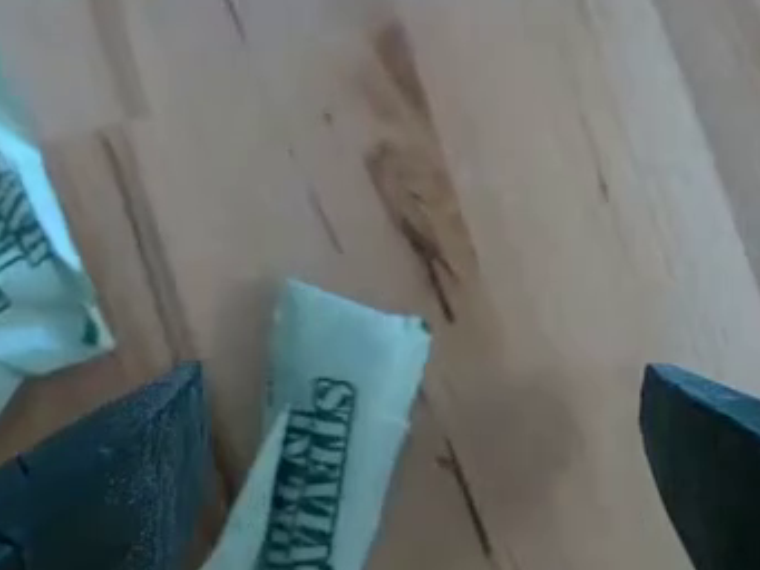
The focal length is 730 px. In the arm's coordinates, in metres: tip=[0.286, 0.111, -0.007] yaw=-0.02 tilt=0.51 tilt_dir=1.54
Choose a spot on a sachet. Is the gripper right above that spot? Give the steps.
Sachet: at (306, 493)
Going straight down, the gripper lands at: (432, 391)
Error right in the image ≈ -0.019 m
Error up in the image ≈ -0.014 m
Image right, in the arm's axes = (cos(yaw), sin(yaw)) = (cos(-0.02), sin(-0.02)) = (1.000, -0.020)
Image up, in the arm's axes = (-sin(yaw), cos(yaw)) = (0.020, 1.000)
Move = error right * image right + error up * image up = -0.019 * (1.000, -0.020) + (-0.014) * (0.020, 1.000) = (-0.019, -0.014) m
Goal = tip + move = (0.286, 0.111) + (-0.019, -0.014) = (0.267, 0.097) m
Distance to move = sqrt((-0.019)^2 + (-0.014)^2) = 0.024 m
Lined up (within 0.02 m)? 0.024 >= 0.02, so no
